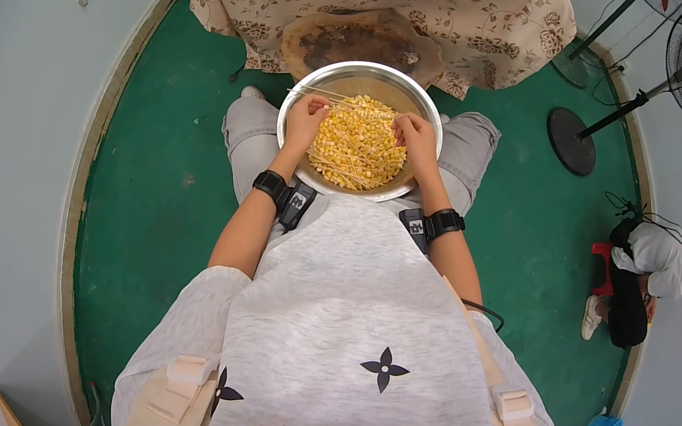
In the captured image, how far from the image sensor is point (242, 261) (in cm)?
33.7

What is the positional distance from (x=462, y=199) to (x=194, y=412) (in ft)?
1.663

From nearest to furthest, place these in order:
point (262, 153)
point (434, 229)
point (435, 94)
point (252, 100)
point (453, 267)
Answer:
point (453, 267) → point (434, 229) → point (262, 153) → point (252, 100) → point (435, 94)

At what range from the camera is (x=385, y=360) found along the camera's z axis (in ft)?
0.636

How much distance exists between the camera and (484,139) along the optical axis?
54.2cm

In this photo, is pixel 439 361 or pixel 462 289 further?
pixel 462 289

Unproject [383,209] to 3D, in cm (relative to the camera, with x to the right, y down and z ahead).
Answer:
(5.8, -0.5, 38.6)

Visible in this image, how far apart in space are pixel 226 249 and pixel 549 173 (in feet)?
4.683

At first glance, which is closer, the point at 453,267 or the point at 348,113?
the point at 453,267

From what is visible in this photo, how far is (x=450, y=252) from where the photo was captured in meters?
0.374

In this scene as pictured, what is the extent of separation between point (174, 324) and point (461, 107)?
1336mm

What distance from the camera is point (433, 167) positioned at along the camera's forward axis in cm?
42.0

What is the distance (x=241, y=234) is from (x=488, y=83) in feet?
3.323

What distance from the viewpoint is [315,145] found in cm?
55.9

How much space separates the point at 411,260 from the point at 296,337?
0.211 metres

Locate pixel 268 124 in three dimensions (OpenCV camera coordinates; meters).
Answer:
(-0.153, -0.189, 0.558)

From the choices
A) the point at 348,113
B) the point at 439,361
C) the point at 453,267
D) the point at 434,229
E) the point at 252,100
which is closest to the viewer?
the point at 439,361

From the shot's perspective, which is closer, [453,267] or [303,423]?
[303,423]

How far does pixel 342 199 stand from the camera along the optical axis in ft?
1.252

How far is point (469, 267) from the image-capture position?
36.9 cm

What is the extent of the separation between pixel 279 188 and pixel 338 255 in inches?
5.43

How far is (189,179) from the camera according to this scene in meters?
1.041

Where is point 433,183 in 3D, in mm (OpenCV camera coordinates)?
(142, -46, 414)
